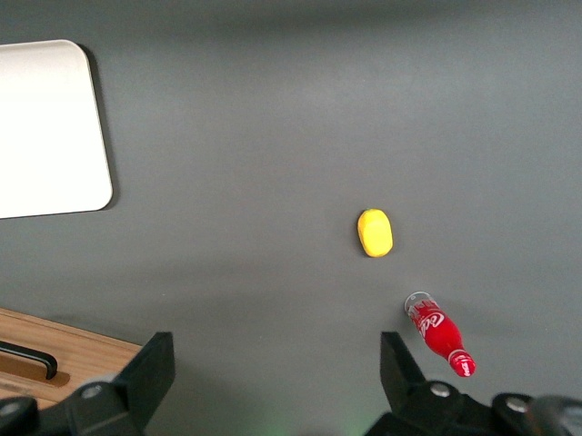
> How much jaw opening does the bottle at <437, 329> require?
4.9cm, roughly.
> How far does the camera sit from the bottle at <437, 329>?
Its depth is about 50.1cm.
